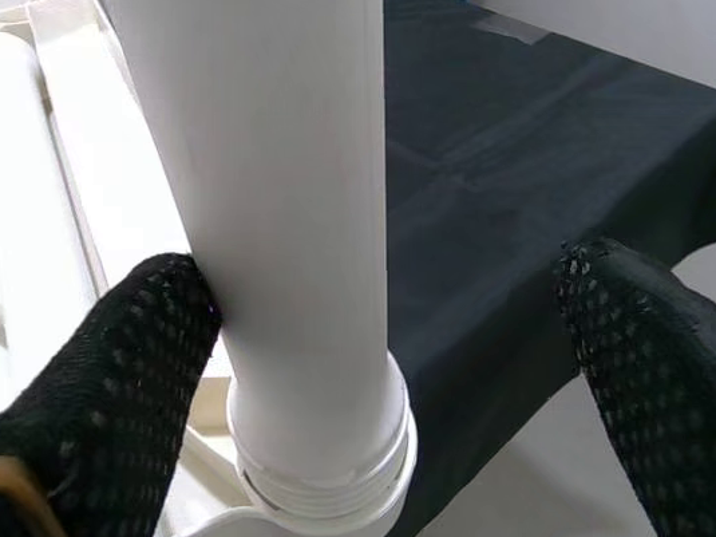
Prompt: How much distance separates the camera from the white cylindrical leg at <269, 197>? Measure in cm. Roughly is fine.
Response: approx. 7 cm

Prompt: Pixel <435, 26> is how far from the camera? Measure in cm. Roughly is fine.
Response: approx. 39 cm

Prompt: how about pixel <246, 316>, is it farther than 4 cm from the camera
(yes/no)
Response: yes

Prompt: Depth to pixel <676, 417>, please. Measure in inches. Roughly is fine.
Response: approx. 3 in

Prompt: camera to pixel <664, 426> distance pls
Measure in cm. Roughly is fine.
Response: approx. 7 cm

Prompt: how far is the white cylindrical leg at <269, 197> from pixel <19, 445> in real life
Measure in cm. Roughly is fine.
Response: approx. 4 cm

